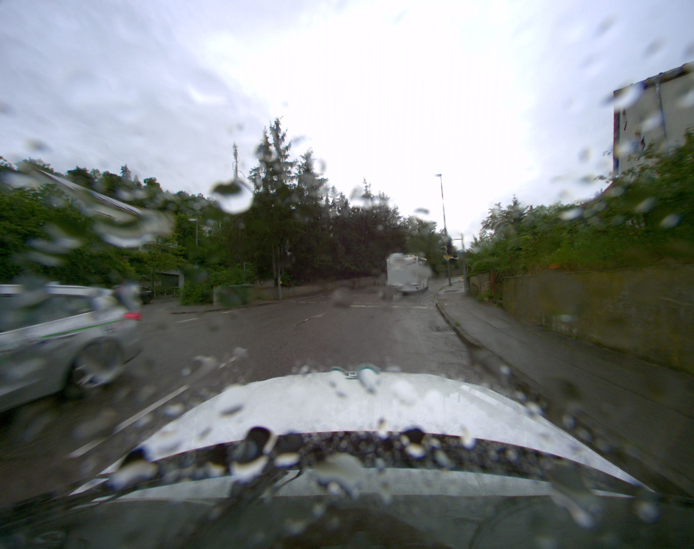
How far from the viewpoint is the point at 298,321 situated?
8759 millimetres

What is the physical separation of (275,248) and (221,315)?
11.3 metres

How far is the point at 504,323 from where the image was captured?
692 centimetres

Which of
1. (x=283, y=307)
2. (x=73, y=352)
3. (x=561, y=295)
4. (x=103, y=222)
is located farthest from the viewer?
(x=103, y=222)

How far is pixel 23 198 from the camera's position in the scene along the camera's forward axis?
2100 cm

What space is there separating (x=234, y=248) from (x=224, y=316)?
749cm

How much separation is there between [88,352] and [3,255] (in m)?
20.6

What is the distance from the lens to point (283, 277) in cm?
1956

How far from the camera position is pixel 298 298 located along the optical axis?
17794 mm

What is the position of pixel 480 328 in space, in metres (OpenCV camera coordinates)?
(3.26, 1.39, 6.59)

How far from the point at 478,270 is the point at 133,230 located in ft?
160

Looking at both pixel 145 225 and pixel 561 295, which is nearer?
pixel 561 295

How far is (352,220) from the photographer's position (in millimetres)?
30739

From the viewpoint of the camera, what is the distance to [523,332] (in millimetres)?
5938

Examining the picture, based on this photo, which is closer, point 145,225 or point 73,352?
point 73,352

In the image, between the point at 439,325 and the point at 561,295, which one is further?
the point at 439,325

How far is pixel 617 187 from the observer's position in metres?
4.77

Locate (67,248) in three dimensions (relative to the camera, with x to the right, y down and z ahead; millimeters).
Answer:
(-19689, -1699, 17972)

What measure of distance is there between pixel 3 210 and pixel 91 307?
884 inches

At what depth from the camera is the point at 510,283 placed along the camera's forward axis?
843 centimetres

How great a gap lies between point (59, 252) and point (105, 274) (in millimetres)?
5565

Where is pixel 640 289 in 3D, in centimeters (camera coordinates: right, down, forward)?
(446, 25, 401)

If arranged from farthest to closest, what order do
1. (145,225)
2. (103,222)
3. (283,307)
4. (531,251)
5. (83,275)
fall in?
(145,225) → (103,222) → (83,275) → (283,307) → (531,251)
